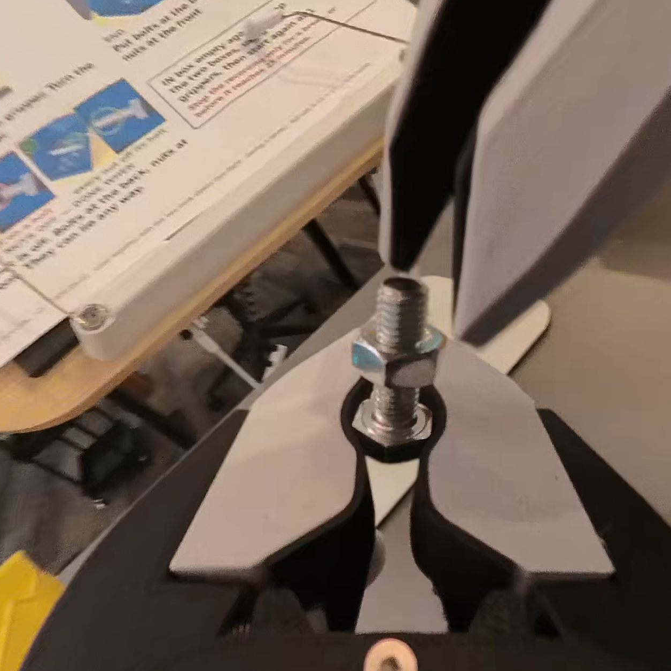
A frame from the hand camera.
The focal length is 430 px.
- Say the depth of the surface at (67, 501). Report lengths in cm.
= 222.5
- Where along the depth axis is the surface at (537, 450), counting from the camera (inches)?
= 3.0
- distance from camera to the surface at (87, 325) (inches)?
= 7.5
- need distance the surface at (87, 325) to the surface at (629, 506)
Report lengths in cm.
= 19.7
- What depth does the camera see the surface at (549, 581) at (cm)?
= 5.5
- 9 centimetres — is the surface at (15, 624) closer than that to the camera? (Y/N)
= N
